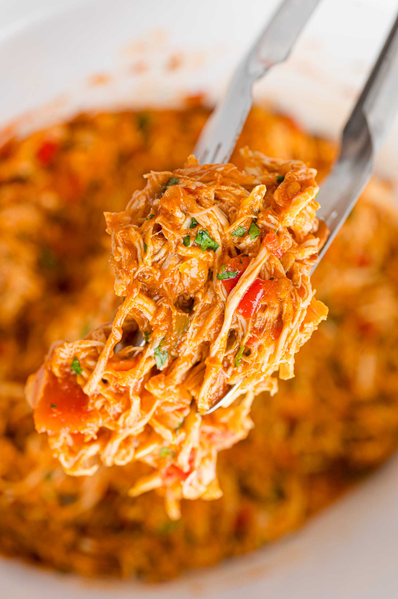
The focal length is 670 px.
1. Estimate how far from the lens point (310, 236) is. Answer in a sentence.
The z-distance from the camera to point (310, 236) is 19.4 centimeters.
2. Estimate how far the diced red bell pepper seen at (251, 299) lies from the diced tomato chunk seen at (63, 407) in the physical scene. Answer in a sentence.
Measured in 3D, the distance from the diced tomato chunk seen at (63, 407) to the diced red bell pepper seen at (251, 299) is 7.1 centimeters.
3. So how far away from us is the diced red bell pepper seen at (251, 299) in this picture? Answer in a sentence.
The camera is separated from the diced red bell pepper seen at (251, 299) by 18.4 centimeters.
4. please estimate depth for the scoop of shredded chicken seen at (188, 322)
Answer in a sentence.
The scoop of shredded chicken seen at (188, 322) lies at roughly 19.2 centimeters from the camera.
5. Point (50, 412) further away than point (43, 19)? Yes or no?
No
